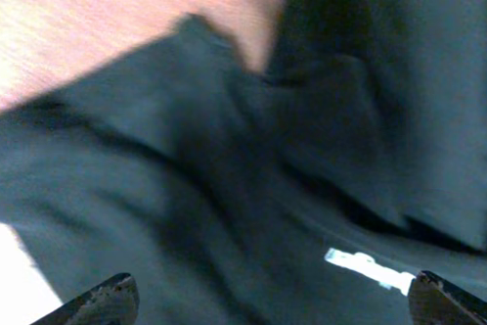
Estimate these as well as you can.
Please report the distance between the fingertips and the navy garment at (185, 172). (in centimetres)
Around 9.4 cm to the navy garment.
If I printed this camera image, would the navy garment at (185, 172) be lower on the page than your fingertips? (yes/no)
No.
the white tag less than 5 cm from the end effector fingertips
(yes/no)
No.
